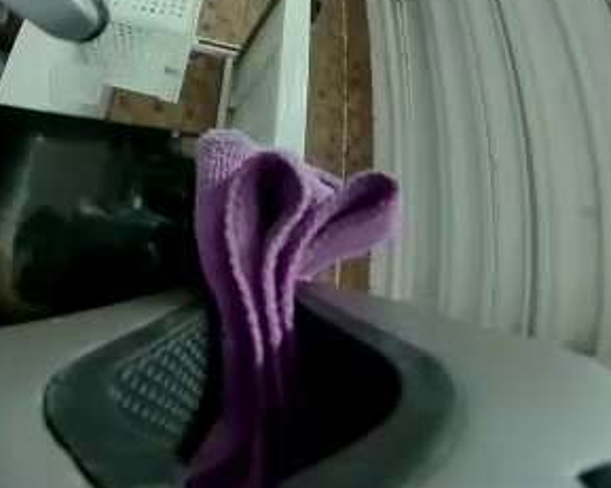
Q: Can you see the purple cloth?
A: Yes
Q: how far away is the point at x=474, y=292 from the camera in this shot
Tell me briefly.
A: The estimated depth of the point at x=474, y=292 from the camera is 1324 millimetres.
